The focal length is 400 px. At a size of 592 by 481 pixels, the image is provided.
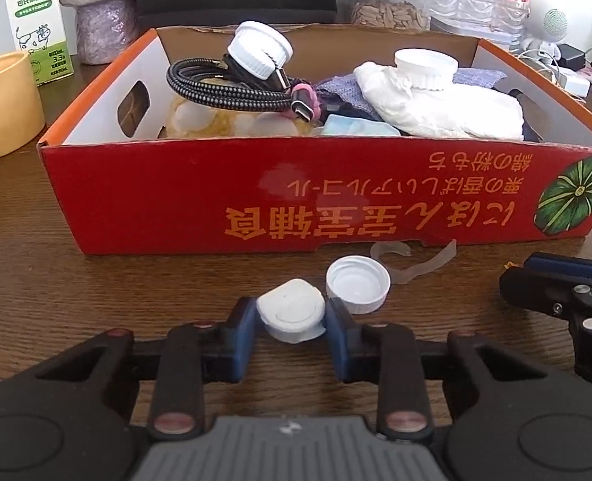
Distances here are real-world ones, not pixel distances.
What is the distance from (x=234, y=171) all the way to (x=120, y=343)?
9.5 centimetres

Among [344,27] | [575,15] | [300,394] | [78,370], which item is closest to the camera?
[78,370]

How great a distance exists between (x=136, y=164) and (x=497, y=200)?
0.583 feet

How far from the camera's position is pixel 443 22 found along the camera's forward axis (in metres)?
0.431

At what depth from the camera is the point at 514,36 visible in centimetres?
49.0

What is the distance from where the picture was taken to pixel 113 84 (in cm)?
22.7

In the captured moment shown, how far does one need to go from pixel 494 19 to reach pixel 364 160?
50.8 cm

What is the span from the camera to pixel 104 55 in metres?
0.453

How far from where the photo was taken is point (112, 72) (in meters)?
0.226

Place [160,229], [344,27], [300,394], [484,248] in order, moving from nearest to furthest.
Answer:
[300,394] → [160,229] → [484,248] → [344,27]

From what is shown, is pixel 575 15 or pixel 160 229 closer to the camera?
pixel 160 229

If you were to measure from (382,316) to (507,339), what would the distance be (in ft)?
0.210

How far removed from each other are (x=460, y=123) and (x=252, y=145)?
0.121 m

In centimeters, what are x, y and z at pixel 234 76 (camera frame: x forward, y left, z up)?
(22.6, 3.8, 10.0)

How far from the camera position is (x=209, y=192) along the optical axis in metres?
0.173

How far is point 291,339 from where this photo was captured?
146 mm

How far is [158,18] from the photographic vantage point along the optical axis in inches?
16.73

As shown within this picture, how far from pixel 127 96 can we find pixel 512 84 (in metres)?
0.314

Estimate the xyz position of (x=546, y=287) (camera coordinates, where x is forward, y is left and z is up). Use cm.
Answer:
(14.3, -10.6, -2.2)

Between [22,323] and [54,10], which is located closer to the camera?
[22,323]

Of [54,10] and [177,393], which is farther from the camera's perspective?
[54,10]

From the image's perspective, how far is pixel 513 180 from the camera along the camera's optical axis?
0.586ft

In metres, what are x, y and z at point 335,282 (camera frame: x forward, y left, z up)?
(0.181, -0.018, -0.020)
